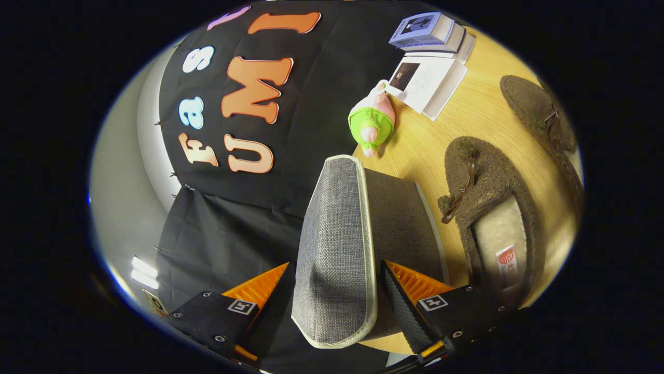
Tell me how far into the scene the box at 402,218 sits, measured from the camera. From the viewpoint of this photo, the box at 402,218 is 19.9 cm away.
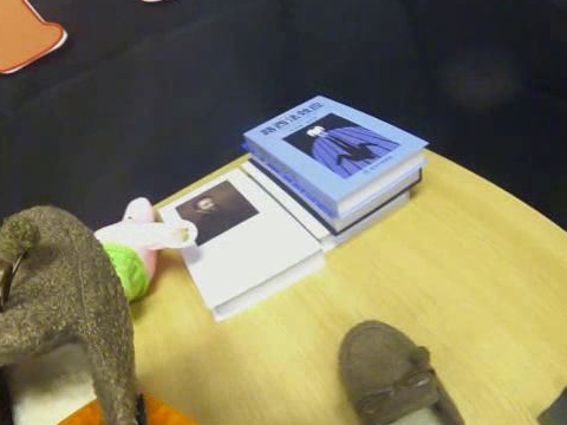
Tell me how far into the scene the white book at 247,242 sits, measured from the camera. From the viewpoint of this photo, the white book at 247,242 is 51.7 cm away.
